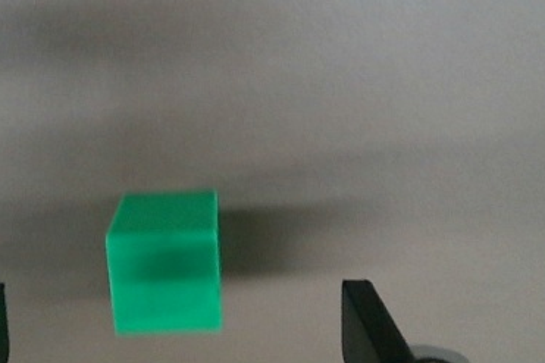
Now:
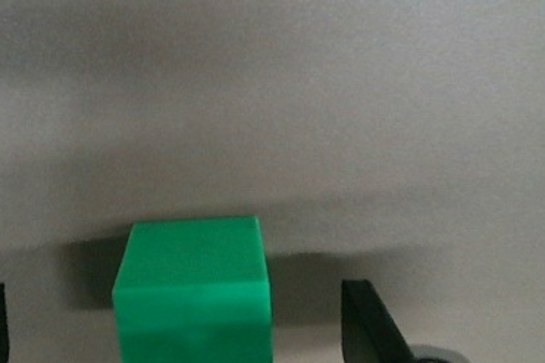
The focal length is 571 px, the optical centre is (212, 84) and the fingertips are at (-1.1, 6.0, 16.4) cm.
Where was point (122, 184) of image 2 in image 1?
[108, 152]
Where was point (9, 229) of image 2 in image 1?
[9, 190]
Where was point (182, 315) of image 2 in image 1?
[156, 254]
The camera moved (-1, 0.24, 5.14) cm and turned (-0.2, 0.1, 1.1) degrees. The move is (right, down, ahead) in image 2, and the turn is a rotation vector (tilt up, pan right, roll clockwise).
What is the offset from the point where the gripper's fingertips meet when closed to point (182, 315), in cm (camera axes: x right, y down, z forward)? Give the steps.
Match in image 1: (156, 254)
Lens distortion: small
Without the rotation = (156, 254) rotated by (0.2, -0.1, -1.1) degrees = (158, 253)
Shift in y = 253 − 315 = -62 px
Pixels from centre = 253 − 84 = 169 px
Depth = (focal length × move down − pixels from centre × move ahead) / shift = (571 × 0.24 − 169 × 5.14) / (-62) = (137.04 − 868.66) / (-62) = -731.62 / (-62) = 11.8 cm
Right of the camera = (x − centre x) × depth / focal length = (182 − 212) × 11.8 / 571 = -0.6 cm
Down from the camera = (y − centre y) × depth / focal length = (315 − 84) × 11.8 / 571 = 4.8 cm
Offset = (right, down, depth) − fingertips = (-0.6, 4.8, 11.8) − (-1.1, 6.0, 16.4) = (0.5, -1.2, -4.6) cm
Would the fingertips close on that exact spot? maybe
